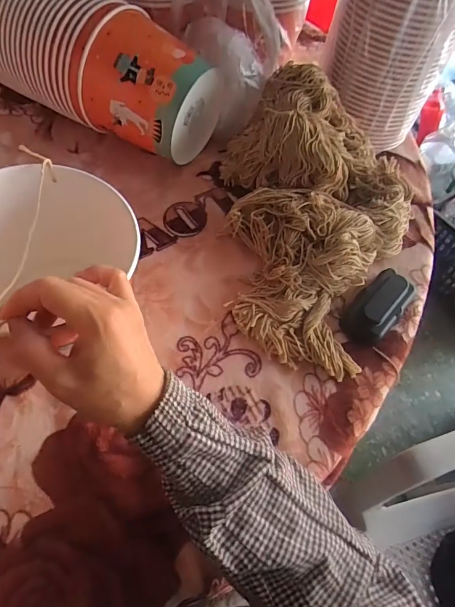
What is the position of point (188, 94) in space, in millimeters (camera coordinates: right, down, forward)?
(-47, -252, 468)

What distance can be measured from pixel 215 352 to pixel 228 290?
81mm

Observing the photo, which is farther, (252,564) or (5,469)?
(5,469)

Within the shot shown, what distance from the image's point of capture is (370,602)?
27.8cm

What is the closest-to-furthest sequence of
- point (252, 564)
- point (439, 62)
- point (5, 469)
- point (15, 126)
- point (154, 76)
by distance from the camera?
point (252, 564), point (5, 469), point (154, 76), point (439, 62), point (15, 126)

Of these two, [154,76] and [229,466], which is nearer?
[229,466]

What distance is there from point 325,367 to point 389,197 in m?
0.241

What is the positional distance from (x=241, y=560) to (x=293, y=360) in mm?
195

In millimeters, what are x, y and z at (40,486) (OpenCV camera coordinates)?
(-162, 158, 337)

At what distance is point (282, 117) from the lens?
0.483 metres

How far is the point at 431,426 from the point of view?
119.0 cm

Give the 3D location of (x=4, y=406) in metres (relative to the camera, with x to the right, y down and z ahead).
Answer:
(-0.213, 0.098, 0.371)

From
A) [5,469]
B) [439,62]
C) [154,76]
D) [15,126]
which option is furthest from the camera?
[15,126]

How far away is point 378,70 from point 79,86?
0.392 meters

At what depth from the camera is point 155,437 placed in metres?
0.254

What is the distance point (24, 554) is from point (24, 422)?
108 millimetres

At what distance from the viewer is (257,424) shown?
38.1cm

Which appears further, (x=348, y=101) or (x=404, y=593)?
(x=348, y=101)

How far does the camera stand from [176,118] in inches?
18.86

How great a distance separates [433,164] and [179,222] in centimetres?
142.6

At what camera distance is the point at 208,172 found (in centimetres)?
56.1

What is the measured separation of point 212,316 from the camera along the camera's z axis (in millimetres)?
441

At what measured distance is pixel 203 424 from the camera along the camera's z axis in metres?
0.272
